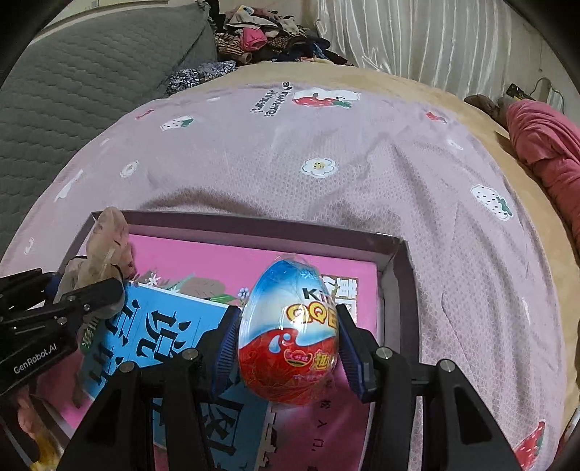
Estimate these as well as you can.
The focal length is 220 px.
[request] What distance separates the spot at pixel (x=326, y=301) from the camera? A rough figure will do.
[reply] 0.10 m.
[request] please estimate depth for the spot at pixel (x=262, y=315)
A rough figure will do.
[reply] 0.09 m.
[request] What's the camera's distance to the glossy foil-wrapped toy egg at (x=290, y=333)? A rough figure will do.
[reply] 0.08 m.
[request] Out of the spot at pixel (x=389, y=342) and the spot at pixel (x=355, y=121), which is closer in?
[reply] The spot at pixel (x=389, y=342).
